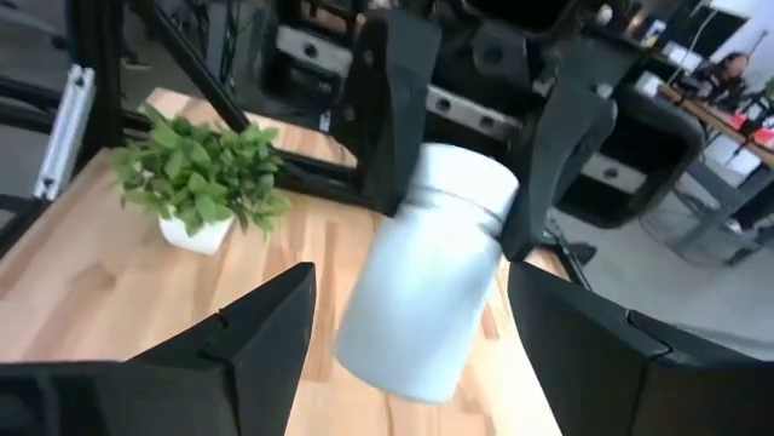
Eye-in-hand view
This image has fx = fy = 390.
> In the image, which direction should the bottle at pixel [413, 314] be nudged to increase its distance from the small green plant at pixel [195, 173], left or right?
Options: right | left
right
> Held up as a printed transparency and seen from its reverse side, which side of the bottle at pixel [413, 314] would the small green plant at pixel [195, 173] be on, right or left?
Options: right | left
right
